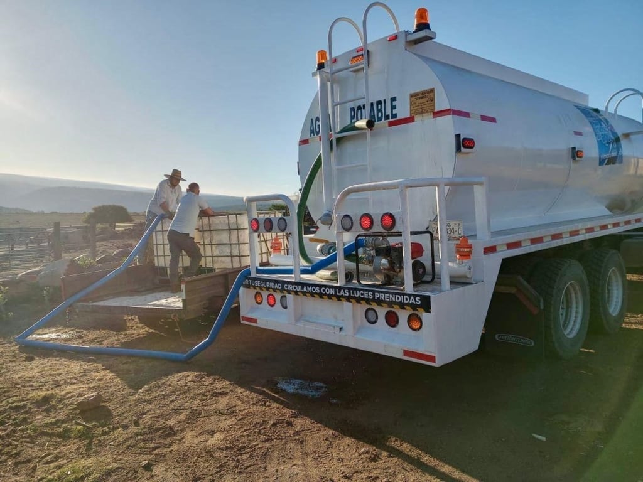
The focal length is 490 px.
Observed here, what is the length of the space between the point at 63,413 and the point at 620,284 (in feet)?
21.1

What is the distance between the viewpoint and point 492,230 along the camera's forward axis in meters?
4.81

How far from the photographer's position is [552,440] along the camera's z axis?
3400 millimetres

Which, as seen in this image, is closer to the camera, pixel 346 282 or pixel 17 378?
pixel 346 282

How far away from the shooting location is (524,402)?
4047 mm

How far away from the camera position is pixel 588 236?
5574mm

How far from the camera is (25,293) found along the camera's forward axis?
9.75 meters

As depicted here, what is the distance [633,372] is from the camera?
4.64 meters

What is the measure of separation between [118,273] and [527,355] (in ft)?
17.6

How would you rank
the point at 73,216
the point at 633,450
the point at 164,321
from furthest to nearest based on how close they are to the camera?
the point at 73,216 > the point at 164,321 > the point at 633,450

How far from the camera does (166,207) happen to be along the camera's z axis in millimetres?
7531

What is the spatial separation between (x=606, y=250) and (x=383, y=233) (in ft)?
12.7

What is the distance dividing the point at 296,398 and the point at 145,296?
326 cm

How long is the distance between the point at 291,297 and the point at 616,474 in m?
2.57

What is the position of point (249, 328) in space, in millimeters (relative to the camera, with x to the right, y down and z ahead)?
(-993, 1210, 6727)

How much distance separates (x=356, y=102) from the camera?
4871 millimetres

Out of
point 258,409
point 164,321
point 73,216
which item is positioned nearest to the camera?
point 258,409

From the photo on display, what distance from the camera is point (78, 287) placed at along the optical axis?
6.65 metres

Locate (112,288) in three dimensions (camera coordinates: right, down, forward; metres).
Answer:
(-2.99, 0.68, 6.98)

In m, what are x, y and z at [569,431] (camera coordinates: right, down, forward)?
(1.79, 1.38, 3.53)

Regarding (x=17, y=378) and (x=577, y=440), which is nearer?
(x=577, y=440)

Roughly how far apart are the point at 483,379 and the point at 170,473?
2.92m
